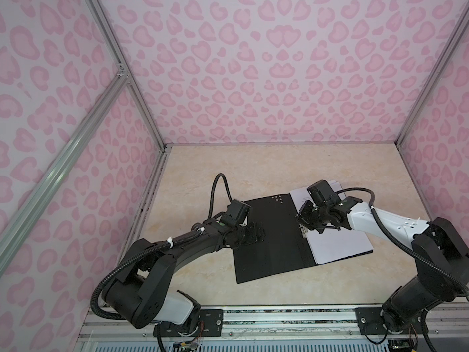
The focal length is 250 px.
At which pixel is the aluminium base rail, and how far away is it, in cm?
(444, 324), 74.7 cm
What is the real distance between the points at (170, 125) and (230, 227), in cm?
72.6
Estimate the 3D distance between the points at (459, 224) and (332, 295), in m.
0.534
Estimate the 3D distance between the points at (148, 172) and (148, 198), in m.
0.155
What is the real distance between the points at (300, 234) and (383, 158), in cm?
58.7
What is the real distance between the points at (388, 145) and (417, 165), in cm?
16.4
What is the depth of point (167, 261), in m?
0.451
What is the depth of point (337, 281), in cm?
82.8
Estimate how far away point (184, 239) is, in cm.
54.3
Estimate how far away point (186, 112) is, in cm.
112.8
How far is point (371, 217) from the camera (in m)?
0.579
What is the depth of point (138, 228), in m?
0.978
